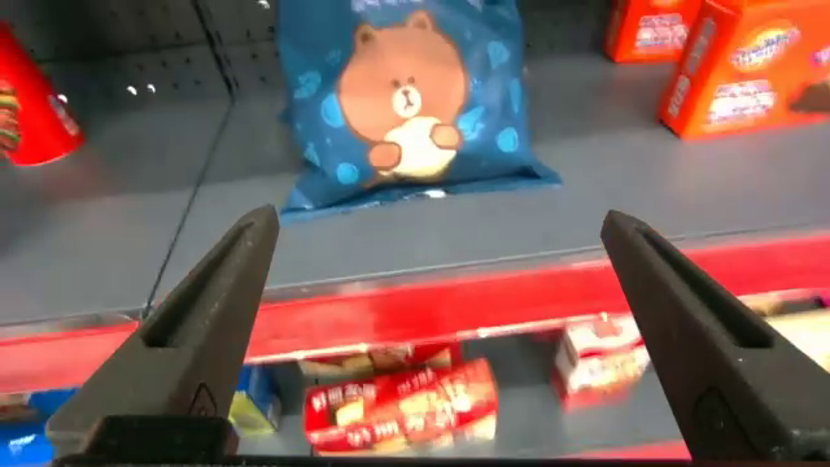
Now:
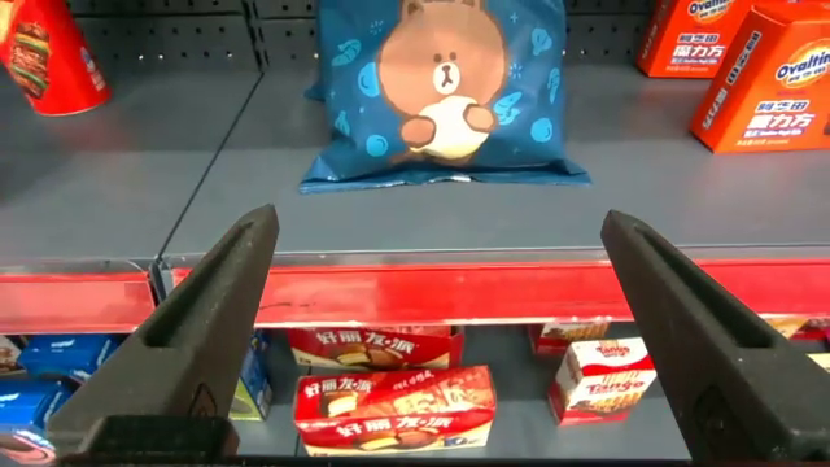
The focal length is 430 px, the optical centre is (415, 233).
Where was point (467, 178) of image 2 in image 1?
[440, 191]
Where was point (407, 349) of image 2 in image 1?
[408, 349]
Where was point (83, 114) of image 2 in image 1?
[59, 161]
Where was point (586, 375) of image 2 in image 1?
[584, 357]
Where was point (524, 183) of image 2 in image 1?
[497, 191]
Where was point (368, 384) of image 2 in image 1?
[373, 388]
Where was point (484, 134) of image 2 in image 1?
[451, 151]
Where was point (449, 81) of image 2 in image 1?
[410, 104]
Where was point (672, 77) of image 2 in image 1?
[638, 60]
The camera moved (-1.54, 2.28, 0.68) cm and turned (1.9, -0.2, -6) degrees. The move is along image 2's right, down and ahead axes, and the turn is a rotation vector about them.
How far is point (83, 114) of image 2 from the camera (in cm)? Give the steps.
Same point in image 1: (59, 161)
Lens distortion: small
With the camera's turn undone = (59, 161) rotated by (-1.9, 0.2, 6) degrees = (72, 139)
Parallax in y = 139 - 114 = 25 px
Pixels from centre = 139 - 233 = -94 px
Depth = (focal length * move down - pixels from centre * move ahead) / parallax = (430 * 2.28 - (-94) * 0.68) / 25 = (980.4 - (-63.92)) / 25 = 1044.32 / 25 = 41.8 cm
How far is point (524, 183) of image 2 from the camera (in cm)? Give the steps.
Same point in image 1: (497, 191)
Lens distortion: small
With the camera's turn undone = (497, 191) rotated by (-1.9, 0.2, 6) degrees = (502, 214)
Parallax in y = 214 - 183 = 31 px
Pixels from centre = 214 - 233 = -19 px
Depth = (focal length * move down - pixels from centre * move ahead) / parallax = (430 * 2.28 - (-19) * 0.68) / 31 = (980.4 - (-12.92)) / 31 = 993.32 / 31 = 32.0 cm
